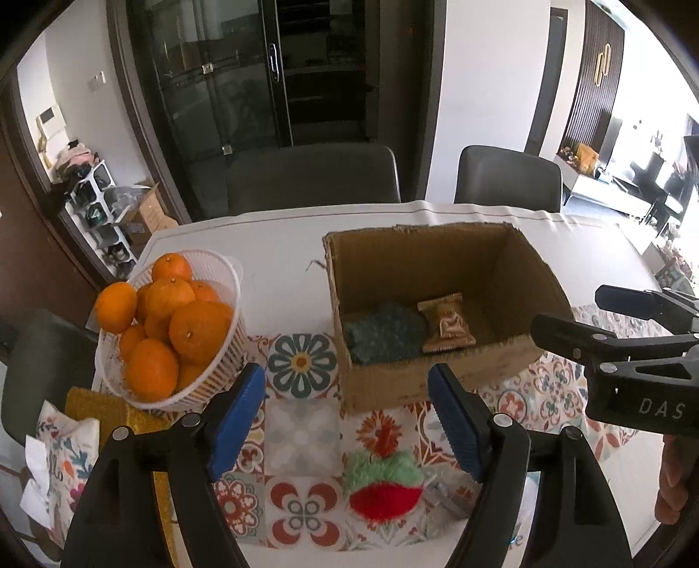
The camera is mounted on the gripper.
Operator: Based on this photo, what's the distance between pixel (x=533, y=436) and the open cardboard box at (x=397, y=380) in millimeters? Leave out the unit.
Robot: 143
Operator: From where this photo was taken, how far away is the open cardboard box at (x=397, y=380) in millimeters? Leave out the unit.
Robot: 204
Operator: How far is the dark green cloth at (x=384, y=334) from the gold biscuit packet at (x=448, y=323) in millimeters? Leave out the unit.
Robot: 89
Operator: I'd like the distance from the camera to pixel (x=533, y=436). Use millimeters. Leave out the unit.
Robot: 64
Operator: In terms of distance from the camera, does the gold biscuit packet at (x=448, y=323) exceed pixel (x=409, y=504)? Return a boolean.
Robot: True
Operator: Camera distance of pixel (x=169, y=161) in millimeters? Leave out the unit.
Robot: 1187
